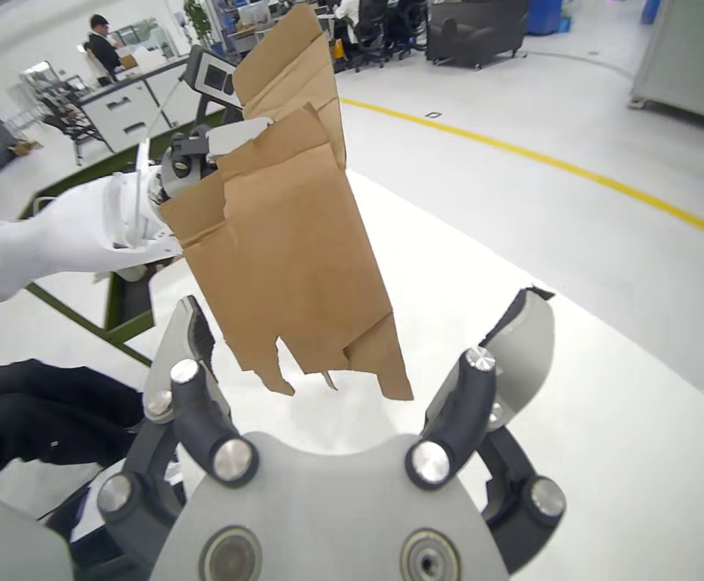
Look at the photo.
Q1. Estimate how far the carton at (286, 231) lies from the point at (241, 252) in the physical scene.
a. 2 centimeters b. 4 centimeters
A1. b

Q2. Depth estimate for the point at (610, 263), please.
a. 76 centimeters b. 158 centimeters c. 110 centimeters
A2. c

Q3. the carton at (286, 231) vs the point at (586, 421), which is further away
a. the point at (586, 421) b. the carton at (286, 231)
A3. a

